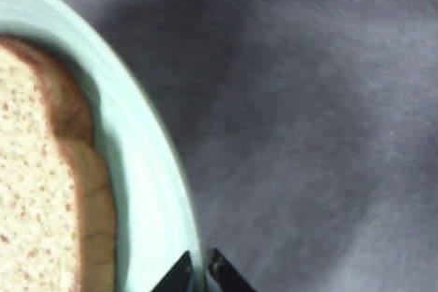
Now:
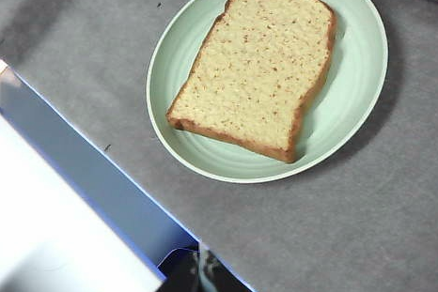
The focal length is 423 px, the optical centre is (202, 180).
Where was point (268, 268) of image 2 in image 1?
out of view
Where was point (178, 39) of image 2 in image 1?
hidden
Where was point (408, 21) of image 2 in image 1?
[344, 20]
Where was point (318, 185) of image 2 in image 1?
out of view
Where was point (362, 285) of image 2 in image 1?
out of view
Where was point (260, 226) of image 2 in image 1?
out of view
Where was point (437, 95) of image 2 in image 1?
[429, 149]
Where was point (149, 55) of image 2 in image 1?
out of view
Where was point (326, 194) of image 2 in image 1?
out of view
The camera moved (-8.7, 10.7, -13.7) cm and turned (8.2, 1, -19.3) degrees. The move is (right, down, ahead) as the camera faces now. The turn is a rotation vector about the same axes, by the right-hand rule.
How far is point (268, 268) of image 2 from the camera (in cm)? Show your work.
Same point in image 1: out of view, so can't triangulate
Estimated depth ≈ 32.5 cm
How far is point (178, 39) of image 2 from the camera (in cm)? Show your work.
Same point in image 1: hidden, so can't triangulate
Estimated depth ≈ 40.4 cm
